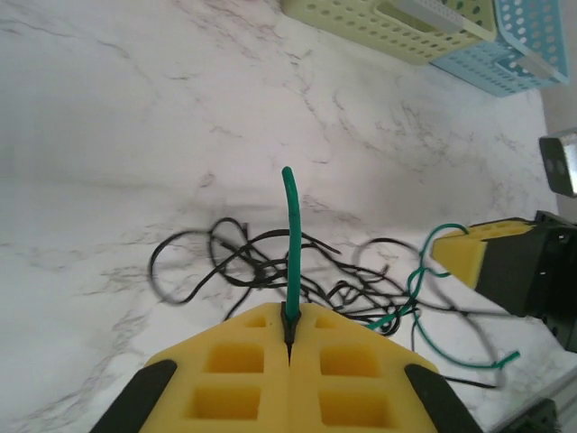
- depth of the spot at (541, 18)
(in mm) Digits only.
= 483
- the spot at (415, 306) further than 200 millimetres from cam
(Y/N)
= Y
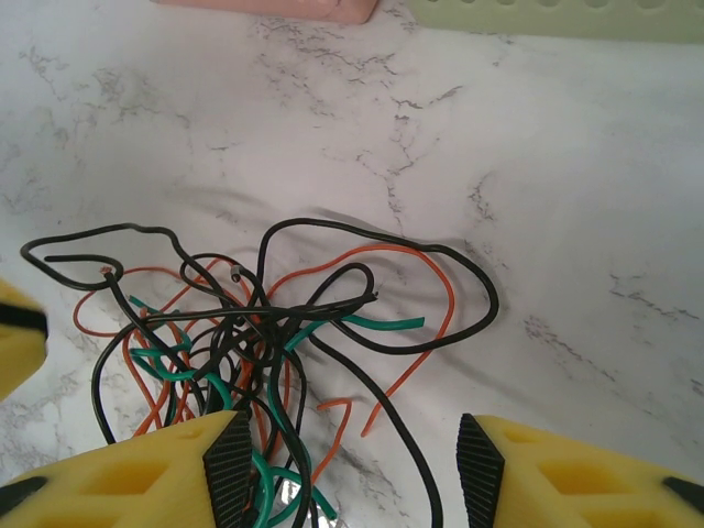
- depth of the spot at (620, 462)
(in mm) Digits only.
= 68
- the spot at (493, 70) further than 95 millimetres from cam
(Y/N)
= Y
